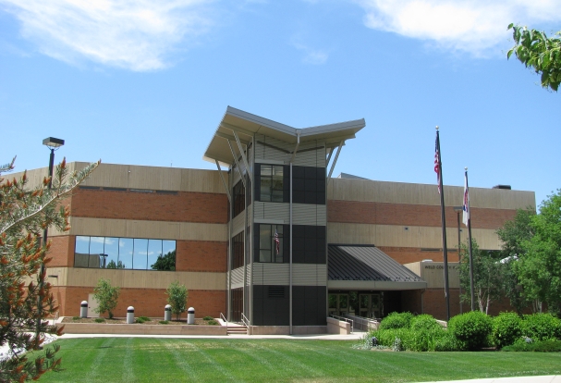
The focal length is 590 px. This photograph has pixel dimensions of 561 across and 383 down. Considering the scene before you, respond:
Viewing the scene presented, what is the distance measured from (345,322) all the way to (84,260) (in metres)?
18.4

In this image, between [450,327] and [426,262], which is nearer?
[450,327]

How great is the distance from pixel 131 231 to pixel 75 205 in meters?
4.13

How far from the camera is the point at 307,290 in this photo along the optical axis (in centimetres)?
3481

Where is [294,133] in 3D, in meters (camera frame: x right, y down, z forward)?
(0.82, -3.41, 34.56)

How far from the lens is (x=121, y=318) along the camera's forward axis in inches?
1517

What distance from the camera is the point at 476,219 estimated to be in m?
46.6

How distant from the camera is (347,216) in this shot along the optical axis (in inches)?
1725

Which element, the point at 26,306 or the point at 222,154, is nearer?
the point at 26,306

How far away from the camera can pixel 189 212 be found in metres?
41.6

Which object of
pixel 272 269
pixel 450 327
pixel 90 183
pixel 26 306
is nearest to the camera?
pixel 26 306

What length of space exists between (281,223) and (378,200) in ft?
40.8

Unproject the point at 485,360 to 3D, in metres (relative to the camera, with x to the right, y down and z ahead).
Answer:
(6.08, 4.99, 17.33)

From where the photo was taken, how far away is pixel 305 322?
34438 millimetres

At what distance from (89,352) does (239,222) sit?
19.2m

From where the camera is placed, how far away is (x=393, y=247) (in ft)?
145

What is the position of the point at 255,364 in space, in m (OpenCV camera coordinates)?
(-0.72, 4.97, 16.86)

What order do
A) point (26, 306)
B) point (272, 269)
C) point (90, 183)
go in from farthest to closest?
1. point (90, 183)
2. point (272, 269)
3. point (26, 306)

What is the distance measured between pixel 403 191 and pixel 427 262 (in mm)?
7616

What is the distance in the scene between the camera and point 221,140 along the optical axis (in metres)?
38.2

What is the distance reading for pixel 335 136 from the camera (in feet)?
120

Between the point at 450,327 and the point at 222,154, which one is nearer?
the point at 450,327

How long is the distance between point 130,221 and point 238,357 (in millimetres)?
24079
